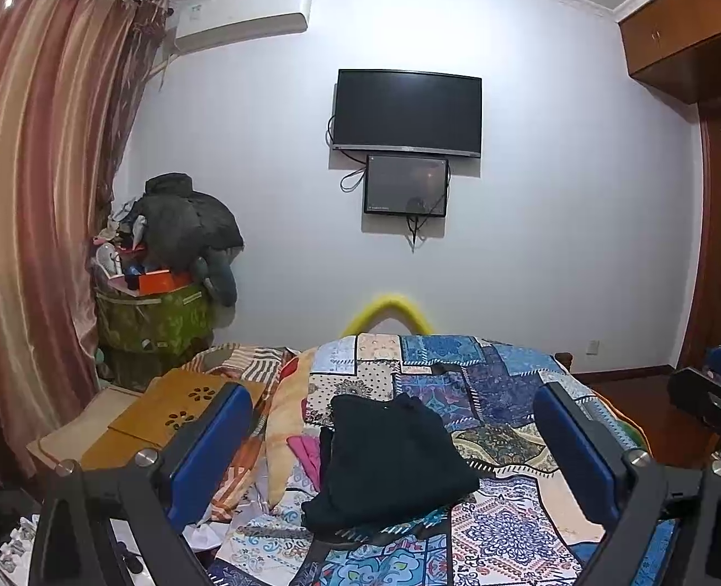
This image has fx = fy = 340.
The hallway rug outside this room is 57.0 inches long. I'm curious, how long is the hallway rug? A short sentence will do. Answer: The hallway rug is 57.0 inches long.
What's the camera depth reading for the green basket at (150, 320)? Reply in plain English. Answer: Maybe 1.40 meters.
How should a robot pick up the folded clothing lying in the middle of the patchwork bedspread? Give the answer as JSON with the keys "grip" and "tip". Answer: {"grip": "gently pinch through all the folded layers", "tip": "lift slowly and keep it level so it stays folded, without catching the bedspread"}
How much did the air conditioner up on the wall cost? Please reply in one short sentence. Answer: I can't tell its price from a photo.
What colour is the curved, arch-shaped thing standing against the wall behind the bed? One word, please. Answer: Yellow
